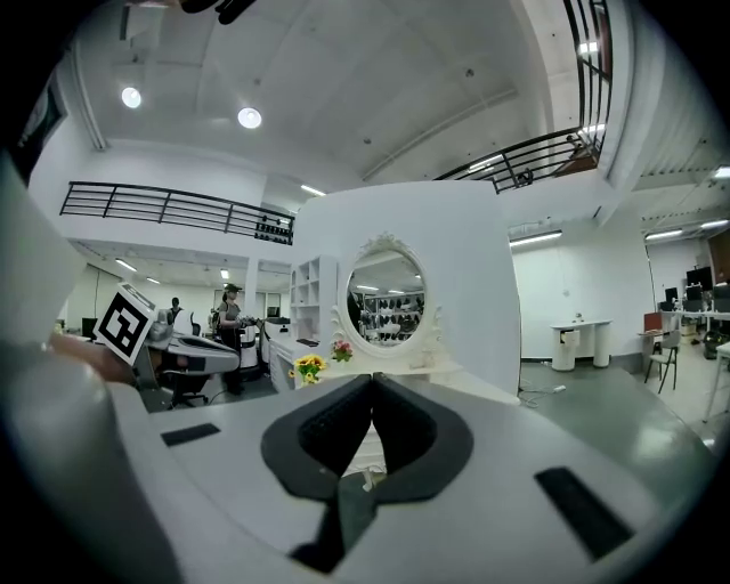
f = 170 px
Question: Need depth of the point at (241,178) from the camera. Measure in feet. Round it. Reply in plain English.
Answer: I'd say 11 feet.

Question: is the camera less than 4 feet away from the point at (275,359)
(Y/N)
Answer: N

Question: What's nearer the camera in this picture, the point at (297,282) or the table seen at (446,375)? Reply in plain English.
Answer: Going with the table seen at (446,375).

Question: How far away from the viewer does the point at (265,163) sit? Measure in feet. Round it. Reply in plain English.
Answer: It's roughly 12 feet from the lens.

